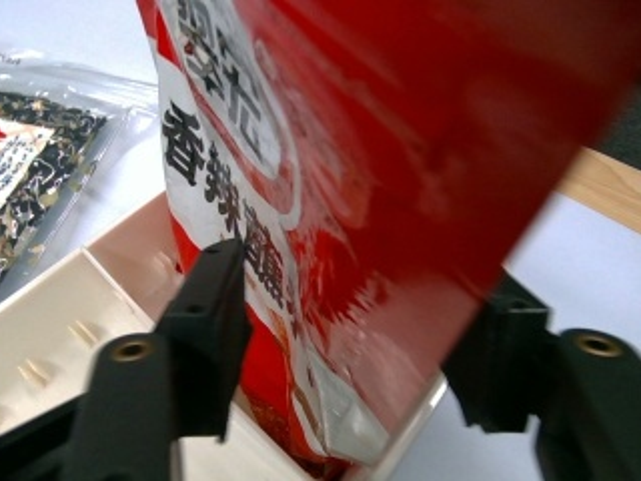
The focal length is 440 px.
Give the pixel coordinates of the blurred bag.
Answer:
[355,181]

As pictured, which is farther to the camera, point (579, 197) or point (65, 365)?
point (579, 197)

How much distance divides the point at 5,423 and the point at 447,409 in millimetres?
200

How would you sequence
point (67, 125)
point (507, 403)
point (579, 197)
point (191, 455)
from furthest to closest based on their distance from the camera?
point (579, 197)
point (67, 125)
point (191, 455)
point (507, 403)

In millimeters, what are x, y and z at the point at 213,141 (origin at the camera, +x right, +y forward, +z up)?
(-32, 130, 30)

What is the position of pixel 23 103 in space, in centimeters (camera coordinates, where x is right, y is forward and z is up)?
(-19.7, 27.7, 9.1)

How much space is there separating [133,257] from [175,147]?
70 millimetres

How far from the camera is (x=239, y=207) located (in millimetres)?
129

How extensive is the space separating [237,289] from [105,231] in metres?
0.123

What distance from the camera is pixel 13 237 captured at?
224mm

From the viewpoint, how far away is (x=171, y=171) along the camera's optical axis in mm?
164

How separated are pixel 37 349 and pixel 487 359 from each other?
7.39 inches

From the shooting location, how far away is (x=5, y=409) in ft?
0.600

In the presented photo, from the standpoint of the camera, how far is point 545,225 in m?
0.267

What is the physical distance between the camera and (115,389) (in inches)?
2.22

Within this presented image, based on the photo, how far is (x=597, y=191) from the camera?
0.299 m

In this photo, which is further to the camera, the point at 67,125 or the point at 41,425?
the point at 67,125

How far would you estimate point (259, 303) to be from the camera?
0.457 feet
